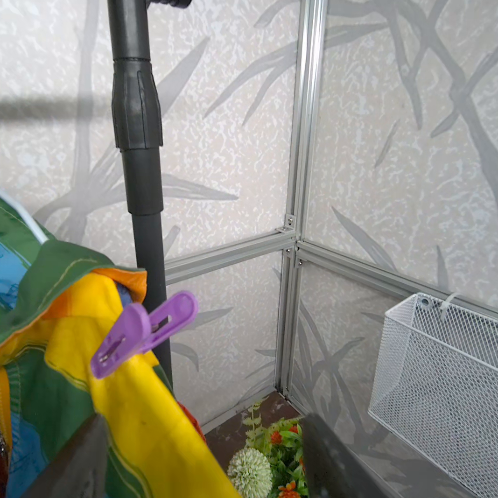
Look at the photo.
Do you know how far the fingertips are from the glossy purple clothespin seen at <180, 307> (centimeters)? -> 3.6 cm.
